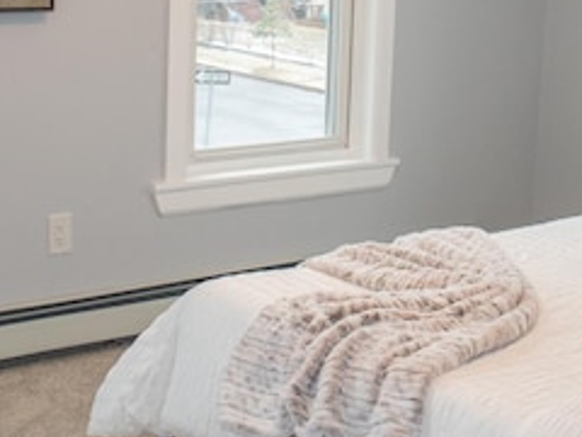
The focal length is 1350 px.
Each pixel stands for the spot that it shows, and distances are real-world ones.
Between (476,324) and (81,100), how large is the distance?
1.72 meters

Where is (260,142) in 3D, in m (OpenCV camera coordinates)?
(-0.10, -0.26, 4.59)

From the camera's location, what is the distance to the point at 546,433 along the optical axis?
2.31m

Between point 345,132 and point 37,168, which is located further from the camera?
point 345,132

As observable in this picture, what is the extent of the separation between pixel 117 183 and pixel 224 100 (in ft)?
1.73

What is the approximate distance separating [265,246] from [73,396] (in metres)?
1.01

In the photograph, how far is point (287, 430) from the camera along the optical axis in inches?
104

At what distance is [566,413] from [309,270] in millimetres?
935

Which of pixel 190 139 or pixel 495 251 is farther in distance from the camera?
pixel 190 139

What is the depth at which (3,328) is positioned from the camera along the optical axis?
3997 mm

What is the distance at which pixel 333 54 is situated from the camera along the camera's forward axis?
15.6ft

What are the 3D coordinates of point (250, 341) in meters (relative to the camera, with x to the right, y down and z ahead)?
(-0.08, 0.25, 2.79)

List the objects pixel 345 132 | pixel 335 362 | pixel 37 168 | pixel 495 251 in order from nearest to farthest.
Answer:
1. pixel 335 362
2. pixel 495 251
3. pixel 37 168
4. pixel 345 132

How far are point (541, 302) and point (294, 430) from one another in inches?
28.5

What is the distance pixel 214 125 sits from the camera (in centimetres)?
446

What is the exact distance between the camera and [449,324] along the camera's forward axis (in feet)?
9.02

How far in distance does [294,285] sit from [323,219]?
5.58 ft

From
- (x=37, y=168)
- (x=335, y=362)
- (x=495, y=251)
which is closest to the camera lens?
(x=335, y=362)

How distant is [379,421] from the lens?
8.18 feet

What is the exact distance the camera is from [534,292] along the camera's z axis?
306cm

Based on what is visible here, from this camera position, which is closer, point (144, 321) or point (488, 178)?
point (144, 321)

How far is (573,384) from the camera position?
2.50 metres

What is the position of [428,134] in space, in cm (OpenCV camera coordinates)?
(50, -31, 496)
